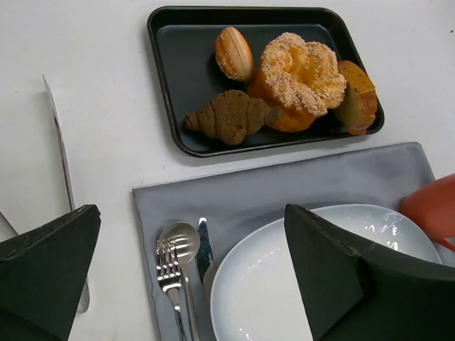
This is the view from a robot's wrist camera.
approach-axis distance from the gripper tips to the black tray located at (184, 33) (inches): 15.4
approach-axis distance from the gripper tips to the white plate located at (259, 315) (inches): 0.7
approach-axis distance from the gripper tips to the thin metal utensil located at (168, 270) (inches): 2.2
